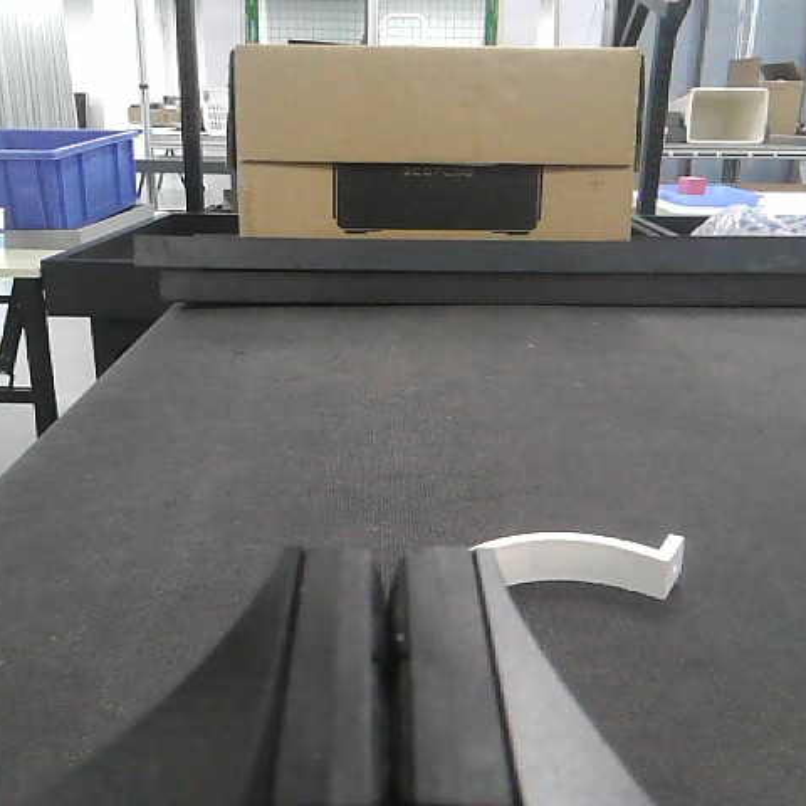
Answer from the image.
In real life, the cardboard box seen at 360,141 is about 1.5 feet long.
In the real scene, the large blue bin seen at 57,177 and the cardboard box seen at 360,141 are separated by 2.5 feet, point to point.
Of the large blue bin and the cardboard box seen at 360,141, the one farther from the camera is the large blue bin.
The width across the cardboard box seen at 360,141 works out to 0.7 feet.
